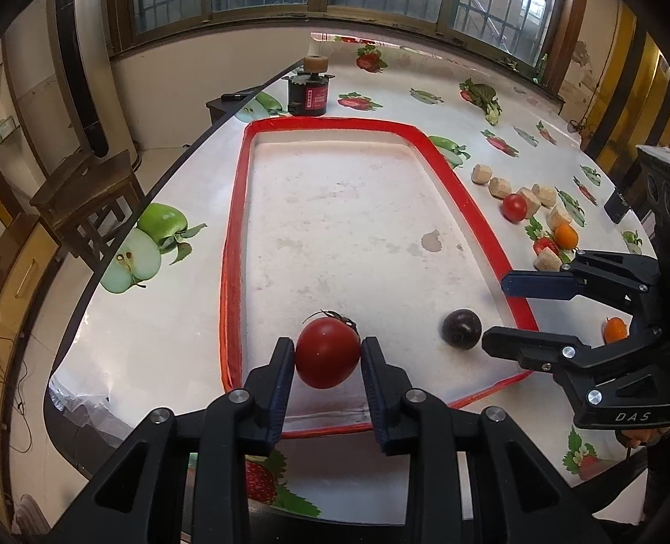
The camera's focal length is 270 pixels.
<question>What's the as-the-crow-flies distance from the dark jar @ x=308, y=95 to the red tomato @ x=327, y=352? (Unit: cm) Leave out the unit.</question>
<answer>34.3</answer>
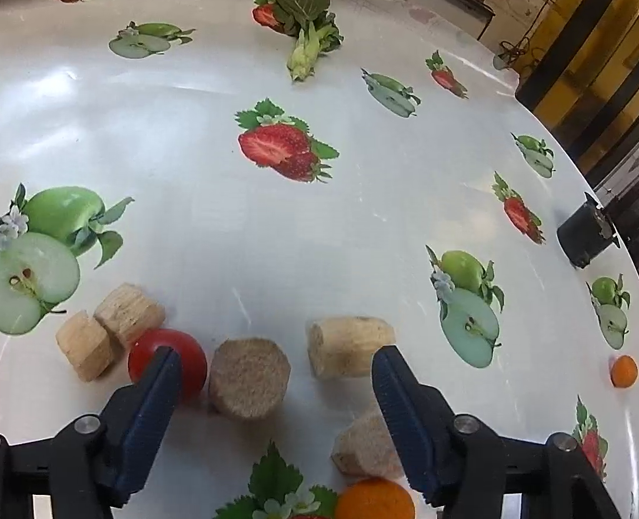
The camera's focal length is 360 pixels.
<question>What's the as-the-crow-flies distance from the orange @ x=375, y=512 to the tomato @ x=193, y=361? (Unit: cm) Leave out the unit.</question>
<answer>9.7</answer>
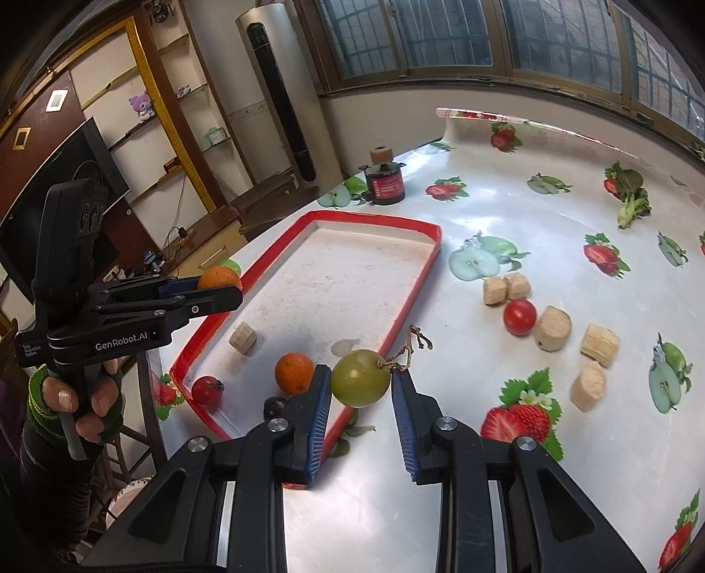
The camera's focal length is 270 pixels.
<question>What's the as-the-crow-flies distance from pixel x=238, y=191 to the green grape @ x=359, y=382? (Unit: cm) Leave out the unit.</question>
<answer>224.6</answer>
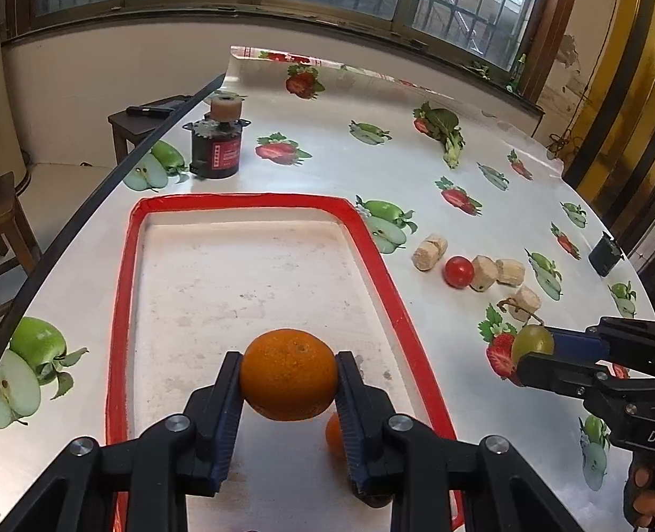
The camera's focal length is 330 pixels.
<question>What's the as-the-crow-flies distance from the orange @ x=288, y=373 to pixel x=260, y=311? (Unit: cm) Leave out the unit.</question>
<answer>14.9</answer>
